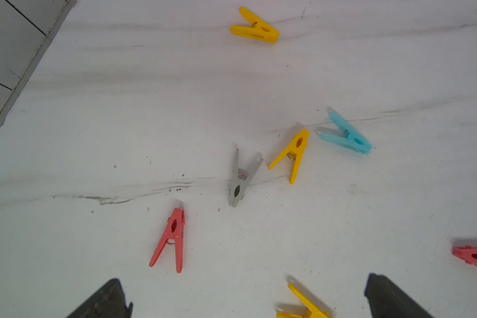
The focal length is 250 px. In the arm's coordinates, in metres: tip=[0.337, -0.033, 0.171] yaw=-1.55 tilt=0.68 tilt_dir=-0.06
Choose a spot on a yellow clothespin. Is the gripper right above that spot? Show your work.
Yellow clothespin: pixel (309, 312)
Where the gripper would land: (227, 234)
Error right in the picture ≈ 0.078 m
Error up in the picture ≈ -0.068 m
Picture right, in the arm's axes = (cos(yaw), sin(yaw)) = (cos(-1.55), sin(-1.55)) = (0.021, -1.000)
Picture up, in the arm's axes = (-sin(yaw), cos(yaw)) = (1.000, 0.021)
Move = error right * picture right + error up * picture up = 0.078 * (0.021, -1.000) + (-0.068) * (1.000, 0.021) = (-0.066, -0.079) m
Goal = tip + move = (0.337, -0.033) + (-0.066, -0.079) = (0.271, -0.112) m
Length of the move = sqrt((-0.066)^2 + (-0.079)^2) = 0.103 m
Lined up (within 0.02 m)? 0.103 >= 0.02, so no
